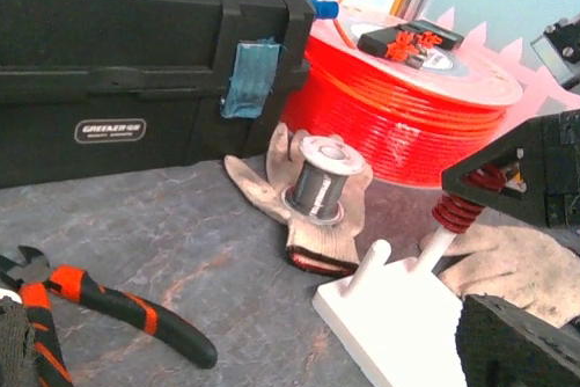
To aim at the white base plate located at (412, 347), where should the TCP go, across and up or down in millimetres? Just the number. Use signs: + is right and down.
118, 175
Fingertips to the thin peg located at (432, 250): how far in millimetres? Just the number.
310
How far ahead of the fingertips is the spring located at (459, 204), measured along the gripper's pointing direction in millimetres? Just the number.
213
